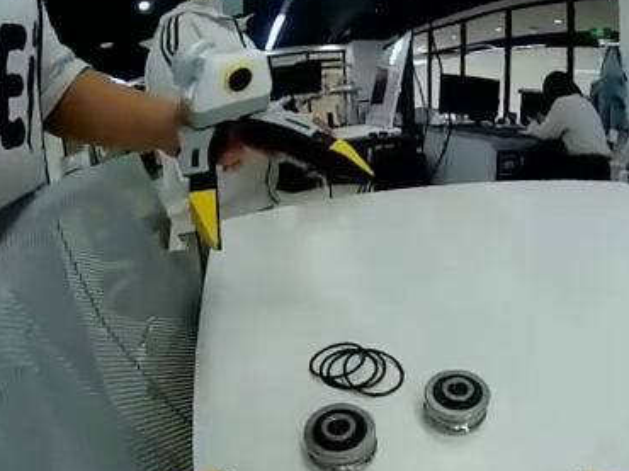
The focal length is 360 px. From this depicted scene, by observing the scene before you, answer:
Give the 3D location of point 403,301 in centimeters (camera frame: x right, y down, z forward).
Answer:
(8.5, 6.3, 33.1)

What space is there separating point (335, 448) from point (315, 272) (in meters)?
0.254

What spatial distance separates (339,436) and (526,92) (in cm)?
370.3

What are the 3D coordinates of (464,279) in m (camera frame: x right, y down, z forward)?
(0.158, 0.044, 0.355)

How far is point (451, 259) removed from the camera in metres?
0.406

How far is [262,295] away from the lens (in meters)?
0.381

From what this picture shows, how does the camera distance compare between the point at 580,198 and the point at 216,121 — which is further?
the point at 580,198

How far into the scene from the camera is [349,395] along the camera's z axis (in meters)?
0.228

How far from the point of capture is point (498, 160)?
198.1cm

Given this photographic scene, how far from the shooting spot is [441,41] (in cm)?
439.7

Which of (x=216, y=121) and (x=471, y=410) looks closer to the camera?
(x=471, y=410)

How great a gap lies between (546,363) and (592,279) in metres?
0.185

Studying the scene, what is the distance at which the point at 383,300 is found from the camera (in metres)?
0.339

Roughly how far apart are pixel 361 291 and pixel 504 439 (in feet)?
0.693

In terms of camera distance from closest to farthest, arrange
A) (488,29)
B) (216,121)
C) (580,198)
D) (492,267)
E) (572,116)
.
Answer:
(216,121) → (492,267) → (580,198) → (572,116) → (488,29)

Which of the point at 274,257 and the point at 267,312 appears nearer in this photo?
the point at 267,312

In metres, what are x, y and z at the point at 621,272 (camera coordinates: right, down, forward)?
(0.377, 0.027, 0.329)

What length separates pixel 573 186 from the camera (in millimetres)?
749

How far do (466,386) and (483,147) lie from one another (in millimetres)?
2170

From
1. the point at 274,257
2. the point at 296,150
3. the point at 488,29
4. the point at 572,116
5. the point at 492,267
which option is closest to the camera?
the point at 296,150

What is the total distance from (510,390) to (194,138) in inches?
12.68

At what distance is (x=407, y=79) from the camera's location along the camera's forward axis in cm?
81.8

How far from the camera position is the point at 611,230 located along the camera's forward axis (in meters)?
0.461
